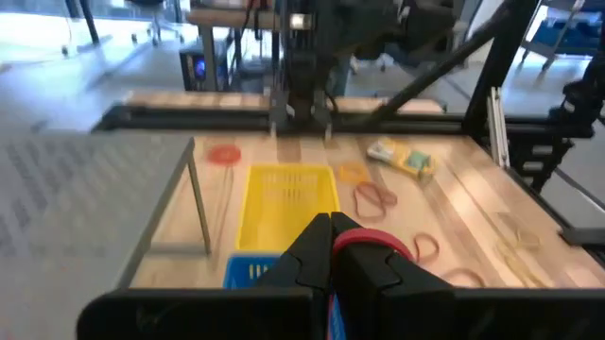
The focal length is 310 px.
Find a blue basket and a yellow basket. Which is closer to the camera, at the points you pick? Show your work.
Blue basket: pixel (247, 265), depth ≈ 29.6 cm
Yellow basket: pixel (290, 190), depth ≈ 43.6 cm
Comparison: 29.6 < 43.6
Closer: blue basket
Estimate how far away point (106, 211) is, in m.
0.20
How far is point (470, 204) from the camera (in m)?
0.47
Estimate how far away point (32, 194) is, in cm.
20.7
